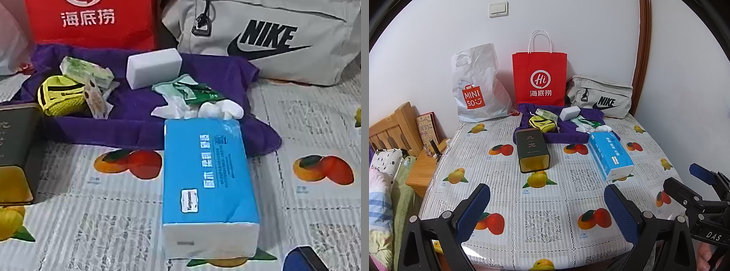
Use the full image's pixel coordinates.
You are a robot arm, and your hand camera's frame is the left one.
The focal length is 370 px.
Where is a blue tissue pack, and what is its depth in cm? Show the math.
Location: (208, 193)
Opposite edges: (163, 187), (254, 190)
Apparent size = √((254 − 163)² + (190 − 187)²) = 91 px
Real size ≈ 8.6 cm
Depth = focal length × real size ÷ apparent size = 370 × 8.6 ÷ 91 = 35.0 cm
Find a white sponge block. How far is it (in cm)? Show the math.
Location: (154, 68)
Opposite edges: (126, 73), (181, 62)
Apparent size = √((181 − 126)² + (73 − 62)²) = 56 px
Real size ≈ 8.9 cm
Depth = focal length × real size ÷ apparent size = 370 × 8.9 ÷ 56 = 58.8 cm
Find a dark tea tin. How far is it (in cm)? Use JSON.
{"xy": [4, 160], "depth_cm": 38.1}
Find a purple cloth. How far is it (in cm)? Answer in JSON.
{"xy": [130, 127], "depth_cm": 46.4}
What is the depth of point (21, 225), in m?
0.390
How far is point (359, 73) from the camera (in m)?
0.620
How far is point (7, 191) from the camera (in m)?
0.404
